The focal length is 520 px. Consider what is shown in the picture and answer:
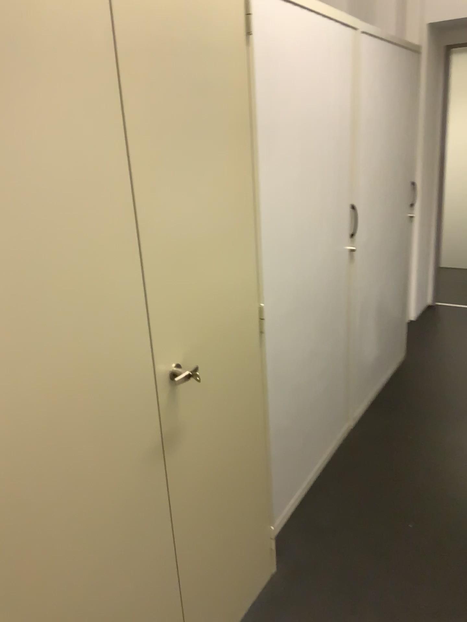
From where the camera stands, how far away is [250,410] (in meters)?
1.55

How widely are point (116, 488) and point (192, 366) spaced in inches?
12.5

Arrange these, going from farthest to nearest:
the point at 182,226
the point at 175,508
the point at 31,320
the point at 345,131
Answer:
the point at 345,131
the point at 175,508
the point at 182,226
the point at 31,320

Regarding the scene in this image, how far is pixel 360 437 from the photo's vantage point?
8.46 ft

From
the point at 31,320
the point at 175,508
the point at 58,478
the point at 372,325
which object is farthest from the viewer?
the point at 372,325

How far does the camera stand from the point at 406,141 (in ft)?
9.92

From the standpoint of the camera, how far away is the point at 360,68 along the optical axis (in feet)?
7.15

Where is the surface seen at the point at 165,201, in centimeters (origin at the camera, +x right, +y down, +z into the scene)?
(-14, -22, 112)

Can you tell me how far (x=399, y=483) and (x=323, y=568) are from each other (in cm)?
60

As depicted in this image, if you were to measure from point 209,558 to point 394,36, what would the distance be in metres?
2.53

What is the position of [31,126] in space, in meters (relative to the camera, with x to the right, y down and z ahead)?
(-0.32, -0.28, 0.82)

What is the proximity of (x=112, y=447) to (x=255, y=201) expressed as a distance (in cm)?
75

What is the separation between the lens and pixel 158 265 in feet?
3.69

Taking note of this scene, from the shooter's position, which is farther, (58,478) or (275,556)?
(275,556)

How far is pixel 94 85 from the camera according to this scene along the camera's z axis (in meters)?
0.92

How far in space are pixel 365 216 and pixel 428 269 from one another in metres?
2.12

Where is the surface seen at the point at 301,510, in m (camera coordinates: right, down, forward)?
(0.28, 0.84, 2.12)

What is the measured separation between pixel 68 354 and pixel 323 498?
62.4 inches

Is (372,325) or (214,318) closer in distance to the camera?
(214,318)

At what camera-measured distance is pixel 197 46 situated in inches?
44.9

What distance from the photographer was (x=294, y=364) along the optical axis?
198 centimetres

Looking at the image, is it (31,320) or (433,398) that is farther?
(433,398)

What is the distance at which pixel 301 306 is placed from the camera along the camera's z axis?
197 centimetres
